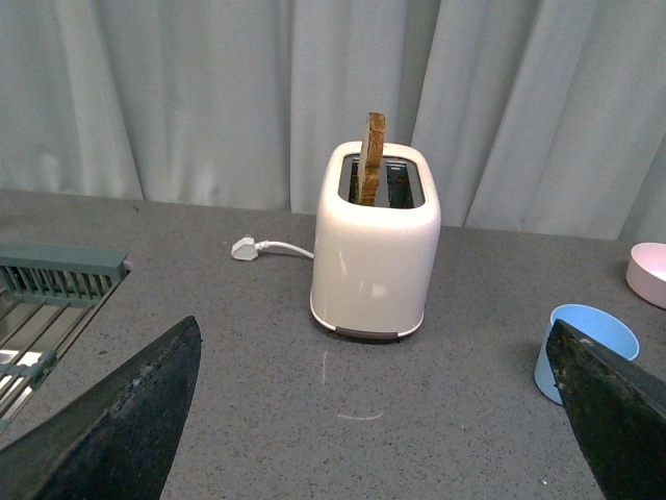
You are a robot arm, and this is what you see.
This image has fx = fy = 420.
Looking through the camera, the pale curtain at <208, 94> is about 64.1 cm away.
Relative to the camera, the white plug at <245, 247> sits at a depth of 60.5 cm.
The camera sees the spot at <287, 291> at a depth of 55.5 cm.
The scene depth at the spot at <193, 60> is 61.5 cm.
